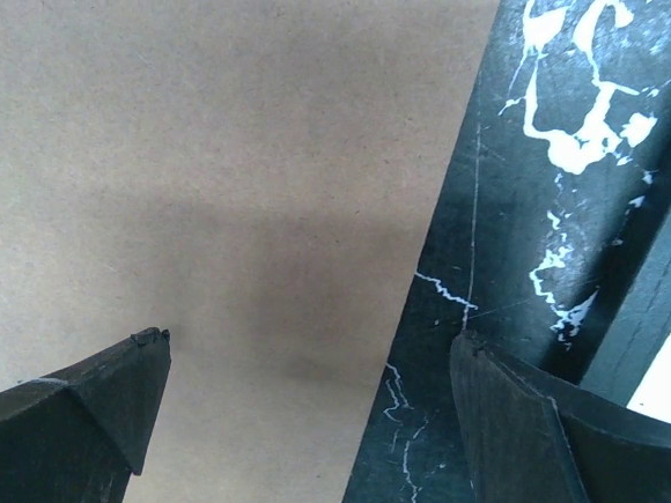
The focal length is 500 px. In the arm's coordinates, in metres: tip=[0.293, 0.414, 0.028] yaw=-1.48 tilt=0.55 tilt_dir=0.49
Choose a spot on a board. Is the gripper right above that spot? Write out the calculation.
Board: pixel (130, 174)
Going straight down, the gripper lands at: (312, 329)
Error right in the picture ≈ -0.055 m
Error up in the picture ≈ 0.047 m
Picture right, in the arm's axes = (cos(yaw), sin(yaw)) = (cos(-1.48), sin(-1.48)) = (0.091, -0.996)
Picture up, in the arm's axes = (-sin(yaw), cos(yaw)) = (0.996, 0.091)
Move = error right × picture right + error up × picture up = -0.055 × (0.091, -0.996) + 0.047 × (0.996, 0.091) = (0.042, 0.059) m
Target = tip + move = (0.293, 0.414) + (0.042, 0.059) = (0.335, 0.473) m
Distance to move = √(0.042² + 0.059²) = 0.072 m
Lined up (within 0.02 m)? 0.072 ≥ 0.02, so no
